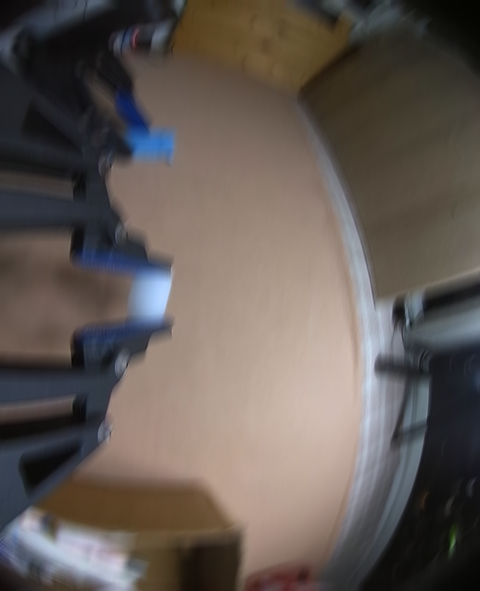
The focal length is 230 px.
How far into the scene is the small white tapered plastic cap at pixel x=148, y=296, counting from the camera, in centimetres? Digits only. 11.5
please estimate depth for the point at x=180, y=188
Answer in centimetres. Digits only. 18.7
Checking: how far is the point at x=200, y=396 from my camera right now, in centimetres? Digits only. 14.8
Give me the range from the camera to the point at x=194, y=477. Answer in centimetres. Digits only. 12.8
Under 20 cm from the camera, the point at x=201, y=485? Yes
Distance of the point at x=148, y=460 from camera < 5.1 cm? No
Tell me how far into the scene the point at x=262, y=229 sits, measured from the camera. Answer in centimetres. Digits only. 20.8
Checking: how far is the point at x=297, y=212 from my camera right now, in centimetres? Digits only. 23.5
